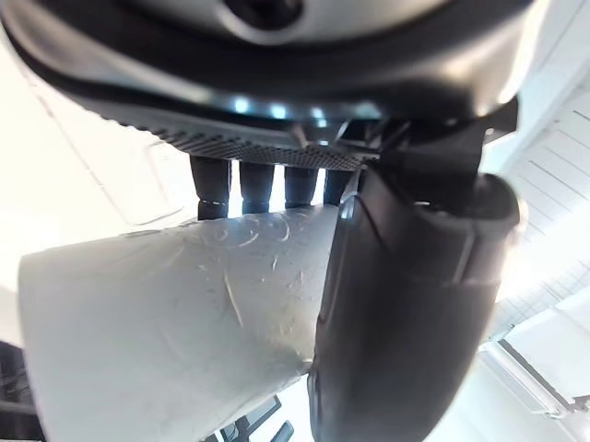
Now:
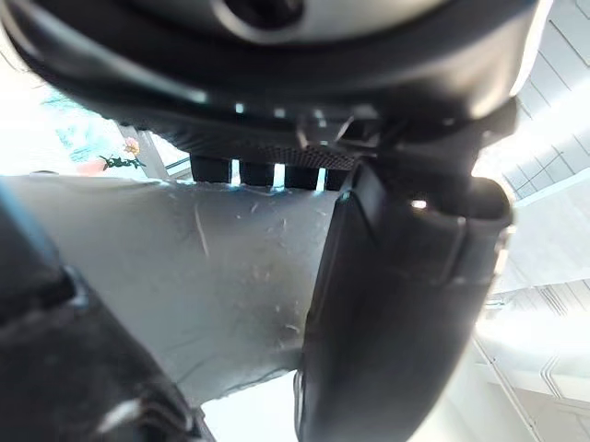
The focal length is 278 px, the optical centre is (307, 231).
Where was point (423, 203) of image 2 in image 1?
moved
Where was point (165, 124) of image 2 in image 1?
on the gripper
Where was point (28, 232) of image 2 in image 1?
out of view
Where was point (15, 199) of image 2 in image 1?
out of view
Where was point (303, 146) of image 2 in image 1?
on the gripper
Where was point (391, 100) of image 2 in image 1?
on the gripper
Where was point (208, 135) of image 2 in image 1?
on the gripper
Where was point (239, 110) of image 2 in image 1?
on the gripper
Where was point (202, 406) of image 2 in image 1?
out of view
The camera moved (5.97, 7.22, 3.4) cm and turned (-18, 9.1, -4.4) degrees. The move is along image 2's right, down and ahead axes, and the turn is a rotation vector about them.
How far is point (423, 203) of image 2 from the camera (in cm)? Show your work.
In image 1: it moved, so can't triangulate
Depth ≈ 5.0 cm
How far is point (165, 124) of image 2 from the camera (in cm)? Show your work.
In image 1: it moves with the camera, so can't triangulate
Depth ≈ 6.1 cm
